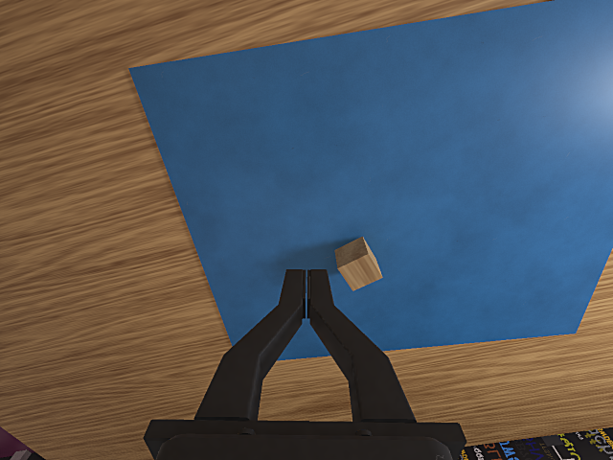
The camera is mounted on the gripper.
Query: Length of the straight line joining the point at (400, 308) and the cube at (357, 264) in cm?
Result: 11.9 cm.
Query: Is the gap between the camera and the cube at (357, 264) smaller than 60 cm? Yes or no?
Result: Yes.
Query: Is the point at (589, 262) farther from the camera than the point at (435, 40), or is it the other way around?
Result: The point at (589, 262).
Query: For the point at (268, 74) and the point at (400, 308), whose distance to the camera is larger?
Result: The point at (400, 308).
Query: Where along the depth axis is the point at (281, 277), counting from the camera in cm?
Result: 34.8 cm.
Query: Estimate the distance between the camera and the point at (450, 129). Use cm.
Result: 26.7 cm.
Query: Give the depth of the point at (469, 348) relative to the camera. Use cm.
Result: 41.0 cm.
